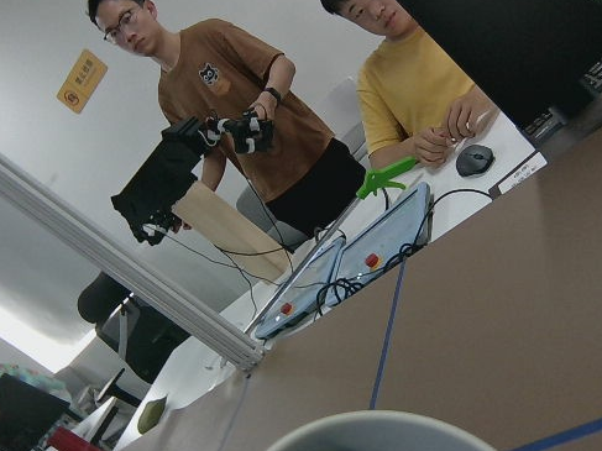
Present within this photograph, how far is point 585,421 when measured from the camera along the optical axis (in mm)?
427

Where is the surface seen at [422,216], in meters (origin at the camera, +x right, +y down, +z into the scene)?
(0.245, -0.017, 1.142)

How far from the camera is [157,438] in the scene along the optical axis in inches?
52.70

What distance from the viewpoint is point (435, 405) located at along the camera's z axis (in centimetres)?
59.1

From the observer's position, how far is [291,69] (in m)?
2.004

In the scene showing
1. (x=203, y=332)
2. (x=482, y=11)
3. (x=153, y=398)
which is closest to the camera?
(x=482, y=11)

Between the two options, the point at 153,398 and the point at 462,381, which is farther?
the point at 153,398

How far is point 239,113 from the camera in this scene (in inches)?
81.86

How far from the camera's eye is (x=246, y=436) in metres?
0.934

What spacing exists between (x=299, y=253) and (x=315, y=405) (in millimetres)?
1049

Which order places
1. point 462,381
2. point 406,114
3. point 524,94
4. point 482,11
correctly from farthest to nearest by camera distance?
point 406,114 → point 524,94 → point 482,11 → point 462,381

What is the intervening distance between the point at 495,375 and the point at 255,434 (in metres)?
0.487

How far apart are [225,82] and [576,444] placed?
1821mm

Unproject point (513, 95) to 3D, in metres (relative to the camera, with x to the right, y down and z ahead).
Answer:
(0.288, -0.176, 0.756)

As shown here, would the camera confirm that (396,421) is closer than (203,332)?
Yes

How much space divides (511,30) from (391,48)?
2.960 feet

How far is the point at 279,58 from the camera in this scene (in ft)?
6.556

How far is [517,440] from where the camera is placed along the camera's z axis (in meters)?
0.470

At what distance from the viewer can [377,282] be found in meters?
0.921

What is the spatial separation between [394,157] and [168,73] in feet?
3.437

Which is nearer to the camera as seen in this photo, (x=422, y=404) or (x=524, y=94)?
(x=422, y=404)

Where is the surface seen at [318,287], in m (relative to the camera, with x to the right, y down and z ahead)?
(0.042, 0.149, 1.375)

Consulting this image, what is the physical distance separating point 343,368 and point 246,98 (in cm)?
142.4
